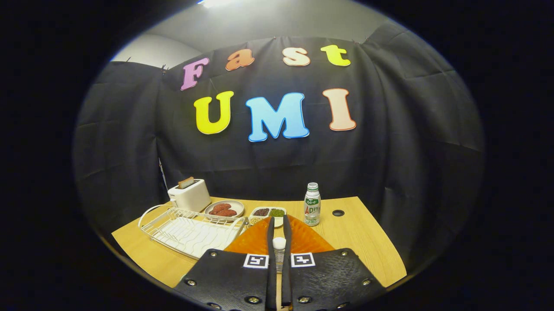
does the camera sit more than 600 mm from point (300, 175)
yes
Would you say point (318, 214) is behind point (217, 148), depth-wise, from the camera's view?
no
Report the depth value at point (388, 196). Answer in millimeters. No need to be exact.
663
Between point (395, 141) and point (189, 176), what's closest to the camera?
point (395, 141)
